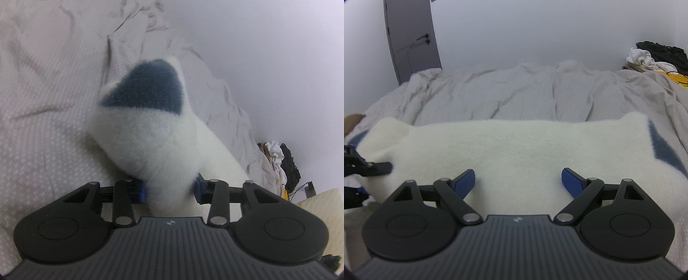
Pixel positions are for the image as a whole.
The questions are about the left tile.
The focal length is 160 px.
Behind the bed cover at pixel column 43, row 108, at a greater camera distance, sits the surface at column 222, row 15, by 739 mm.
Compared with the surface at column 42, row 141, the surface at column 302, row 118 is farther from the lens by 845 mm.
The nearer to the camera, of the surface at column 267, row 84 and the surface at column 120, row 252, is the surface at column 120, row 252.
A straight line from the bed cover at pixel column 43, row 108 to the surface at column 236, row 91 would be 1236 mm long.
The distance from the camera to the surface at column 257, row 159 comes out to 700 mm.
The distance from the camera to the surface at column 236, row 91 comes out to 1143 mm.
